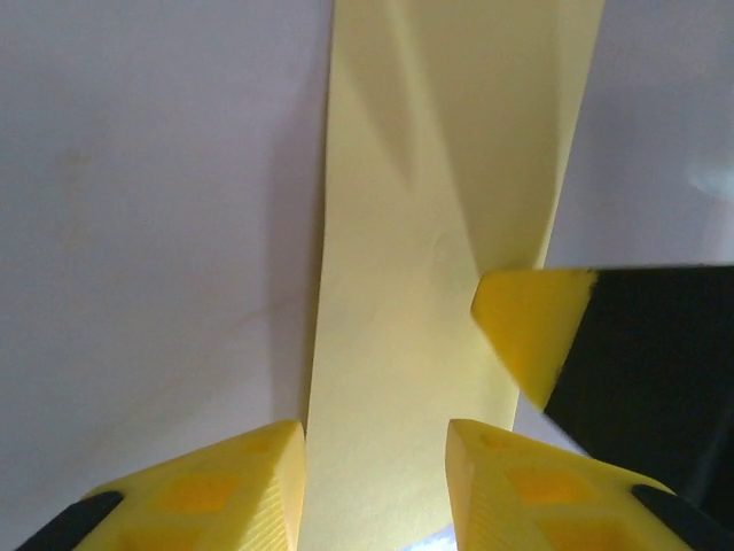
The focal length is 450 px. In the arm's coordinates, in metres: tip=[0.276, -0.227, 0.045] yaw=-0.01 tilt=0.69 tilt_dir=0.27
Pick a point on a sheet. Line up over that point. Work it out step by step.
Sheet: at (390, 230)
Where the gripper would land: (302, 387)
Error right in the picture ≈ 0.029 m
Error up in the picture ≈ 0.037 m
Picture right, in the arm's axes = (cos(yaw), sin(yaw)) = (cos(-0.01), sin(-0.01)) = (1.000, -0.010)
Picture up, in the arm's axes = (-sin(yaw), cos(yaw)) = (0.010, 1.000)
Move = error right × picture right + error up × picture up = 0.029 × (1.000, -0.010) + 0.037 × (0.010, 1.000) = (0.029, 0.037) m
New position = tip + move = (0.276, -0.227) + (0.029, 0.037) = (0.305, -0.190) m
Distance to move = √(0.029² + 0.037²) = 0.047 m
Lined up before moving (within 0.02 m)? 0.047 ≥ 0.02, so no
